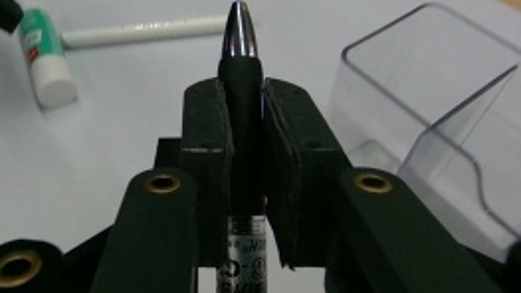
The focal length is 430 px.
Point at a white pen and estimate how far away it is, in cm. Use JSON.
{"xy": [193, 26], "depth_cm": 32.6}
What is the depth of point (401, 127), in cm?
16.0
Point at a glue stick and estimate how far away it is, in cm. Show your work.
Position in the image: (56, 90)
Opposite edges: (25, 59), (61, 47)
Apparent size = sqrt((61 - 25)^2 + (59 - 47)^2) = 38 px
True size ≈ 2.4 cm
Distance = focal length * true size / apparent size = 430 * 2.4 / 38 = 27.2 cm
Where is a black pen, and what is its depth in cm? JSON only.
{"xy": [242, 274], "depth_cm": 8.5}
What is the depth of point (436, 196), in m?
0.161
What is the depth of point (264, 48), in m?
0.322
